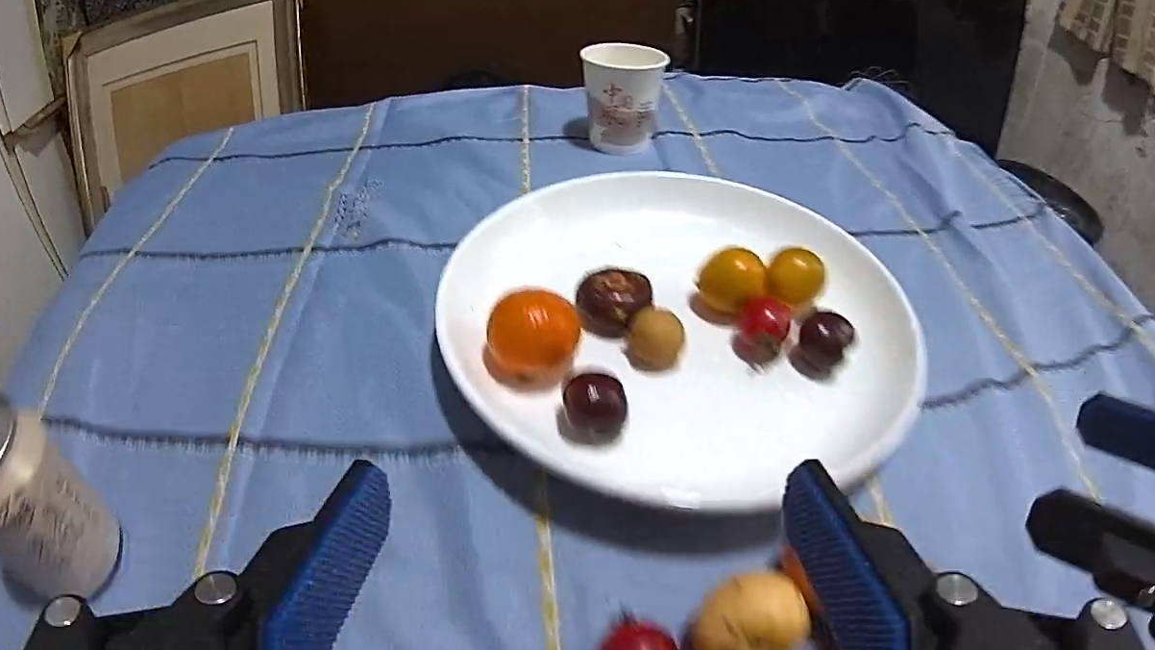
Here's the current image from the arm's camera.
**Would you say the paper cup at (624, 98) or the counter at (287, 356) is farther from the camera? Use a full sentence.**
From the camera's viewpoint, the farther of the paper cup at (624, 98) and the counter at (287, 356) is the paper cup.

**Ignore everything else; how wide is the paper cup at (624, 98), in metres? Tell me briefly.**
The paper cup at (624, 98) has a width of 0.060 metres.

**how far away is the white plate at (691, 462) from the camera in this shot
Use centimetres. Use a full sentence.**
The estimated depth of the white plate at (691, 462) from the camera is 25.8 centimetres.

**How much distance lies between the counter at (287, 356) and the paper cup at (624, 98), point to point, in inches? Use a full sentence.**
The distance from the counter at (287, 356) to the paper cup at (624, 98) is 12.6 inches.

